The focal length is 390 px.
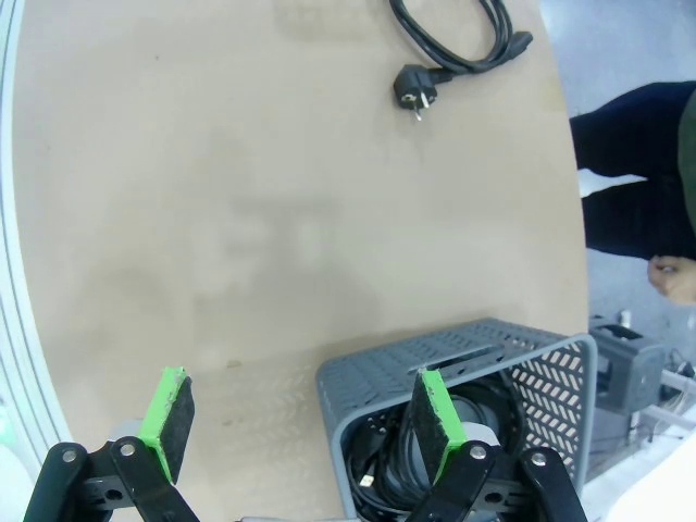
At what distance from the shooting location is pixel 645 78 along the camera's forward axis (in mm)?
1506

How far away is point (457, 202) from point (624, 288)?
5.651ft

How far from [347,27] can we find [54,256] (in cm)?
34.3

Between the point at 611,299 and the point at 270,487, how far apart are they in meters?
1.770

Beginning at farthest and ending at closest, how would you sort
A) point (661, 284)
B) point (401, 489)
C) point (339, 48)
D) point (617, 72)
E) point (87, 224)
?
1. point (617, 72)
2. point (661, 284)
3. point (401, 489)
4. point (339, 48)
5. point (87, 224)

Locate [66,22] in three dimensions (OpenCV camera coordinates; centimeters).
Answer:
(-27.8, -24.5, 25.9)

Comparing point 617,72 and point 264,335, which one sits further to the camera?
point 617,72

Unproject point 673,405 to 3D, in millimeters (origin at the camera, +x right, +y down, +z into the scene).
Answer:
(2040, 846, 1757)

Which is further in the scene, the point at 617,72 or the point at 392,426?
the point at 617,72

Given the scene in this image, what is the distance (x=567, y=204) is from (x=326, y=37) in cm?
31.5

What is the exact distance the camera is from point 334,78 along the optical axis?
1.077 feet

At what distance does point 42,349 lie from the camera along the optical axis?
11.37 inches

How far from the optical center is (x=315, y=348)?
349mm

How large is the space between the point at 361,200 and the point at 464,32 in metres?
0.221

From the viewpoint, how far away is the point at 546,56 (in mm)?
379

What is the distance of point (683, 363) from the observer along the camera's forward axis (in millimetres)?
1814

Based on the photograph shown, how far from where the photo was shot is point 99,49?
273mm

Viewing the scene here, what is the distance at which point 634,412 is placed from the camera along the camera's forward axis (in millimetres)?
1175

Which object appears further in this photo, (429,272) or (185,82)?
(429,272)

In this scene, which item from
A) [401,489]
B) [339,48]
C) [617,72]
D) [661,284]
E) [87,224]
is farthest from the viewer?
[617,72]

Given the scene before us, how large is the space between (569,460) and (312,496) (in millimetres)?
261

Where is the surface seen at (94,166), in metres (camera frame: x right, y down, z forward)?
(-0.223, -0.090, 0.287)

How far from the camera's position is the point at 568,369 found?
0.304 m
